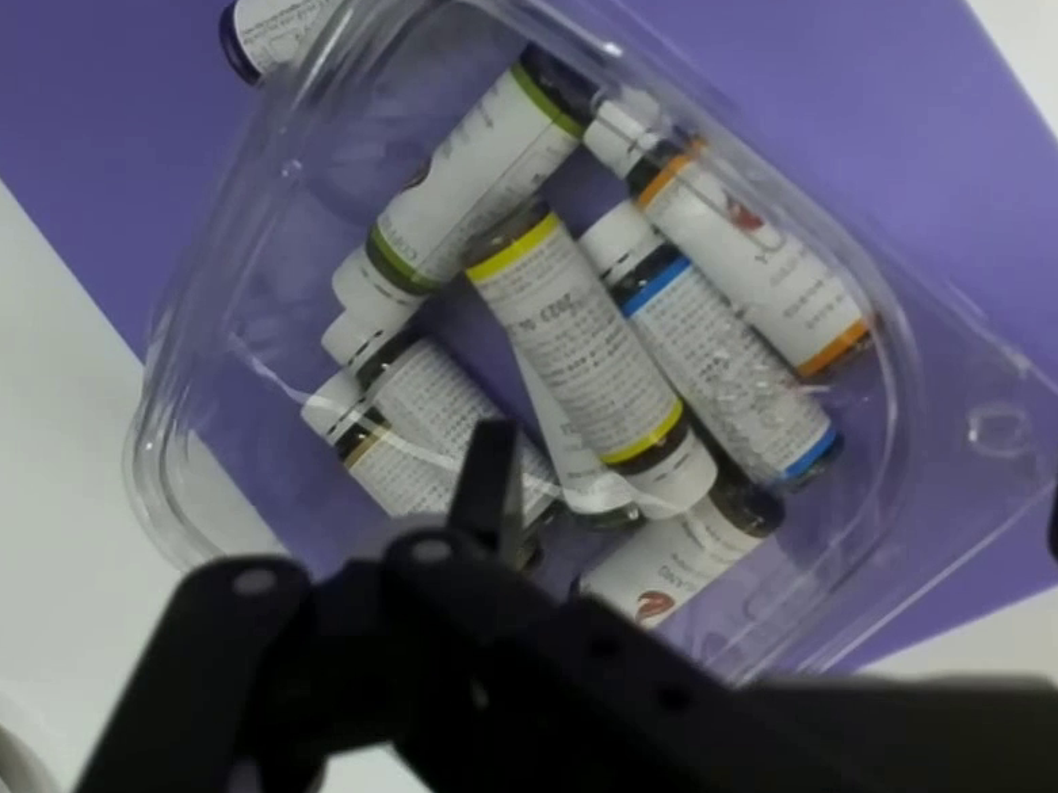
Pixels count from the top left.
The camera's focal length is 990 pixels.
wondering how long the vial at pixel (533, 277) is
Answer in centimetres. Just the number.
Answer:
8.1
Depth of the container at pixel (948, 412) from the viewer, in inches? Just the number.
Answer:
7.1
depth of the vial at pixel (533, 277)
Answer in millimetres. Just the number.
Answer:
216
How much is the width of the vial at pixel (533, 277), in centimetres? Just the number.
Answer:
2.3
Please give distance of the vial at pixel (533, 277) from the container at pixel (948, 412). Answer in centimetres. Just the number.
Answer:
9.0
